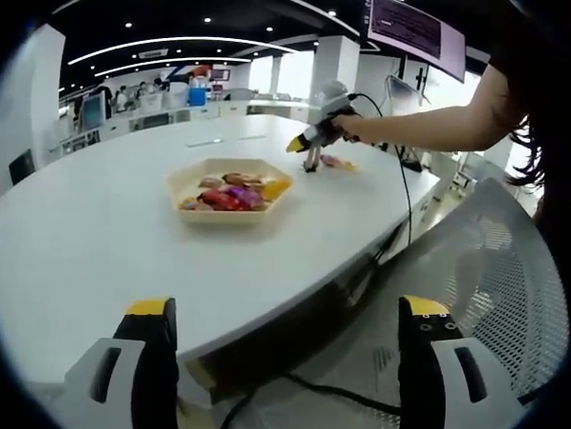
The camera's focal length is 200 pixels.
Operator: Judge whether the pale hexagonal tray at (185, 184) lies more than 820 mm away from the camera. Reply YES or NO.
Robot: NO
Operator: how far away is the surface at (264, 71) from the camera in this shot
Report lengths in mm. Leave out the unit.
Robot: 5653
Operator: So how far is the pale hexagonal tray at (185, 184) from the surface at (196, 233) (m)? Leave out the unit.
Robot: 0.130
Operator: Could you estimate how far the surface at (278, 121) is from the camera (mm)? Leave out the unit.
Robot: 1086
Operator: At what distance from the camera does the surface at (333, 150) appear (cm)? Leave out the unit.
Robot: 65.4
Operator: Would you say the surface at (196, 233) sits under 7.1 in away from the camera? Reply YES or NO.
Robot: NO
